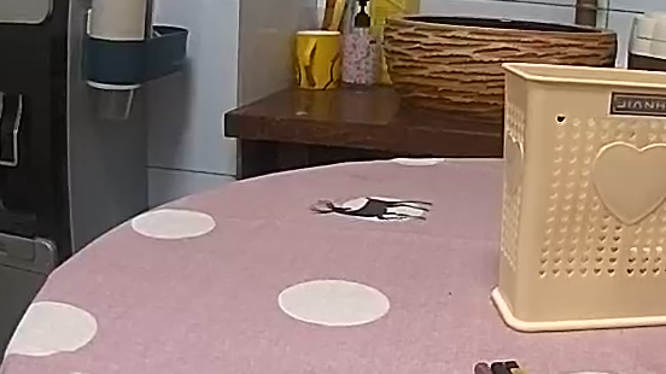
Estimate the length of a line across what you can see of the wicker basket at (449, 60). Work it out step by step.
Physical size ≈ 13.2 cm
Opposite edges: (496, 111), (502, 20)
Apparent size = √((502 - 496)² + (111 - 20)²) = 91 px
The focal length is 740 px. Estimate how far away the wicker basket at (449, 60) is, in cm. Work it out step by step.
Distance from the camera = focal length · physical size / apparent size = 740 · 13.2 / 91 = 107.3 cm
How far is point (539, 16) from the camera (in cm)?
144.3
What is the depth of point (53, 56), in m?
0.893
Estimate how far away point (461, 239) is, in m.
0.600
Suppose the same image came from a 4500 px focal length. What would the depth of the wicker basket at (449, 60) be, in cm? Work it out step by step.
Distance from the camera = focal length · physical size / apparent size = 4500 · 13.2 / 91 = 652.7 cm
